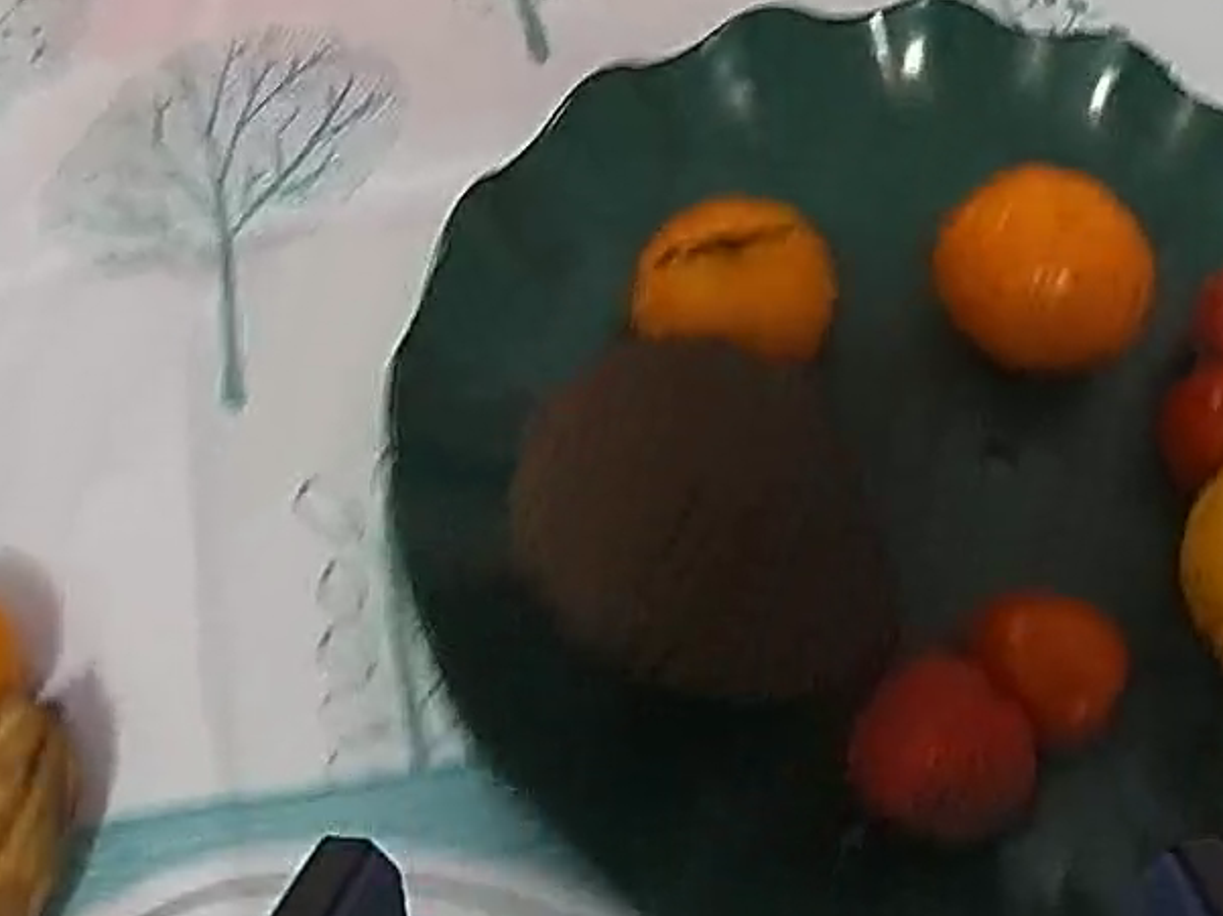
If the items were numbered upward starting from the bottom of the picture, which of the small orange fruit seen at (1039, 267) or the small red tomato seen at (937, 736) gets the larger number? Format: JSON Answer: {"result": "the small orange fruit"}
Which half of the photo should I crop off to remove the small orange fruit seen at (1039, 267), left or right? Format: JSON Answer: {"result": "right"}
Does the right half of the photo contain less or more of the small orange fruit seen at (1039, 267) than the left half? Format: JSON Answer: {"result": "more"}
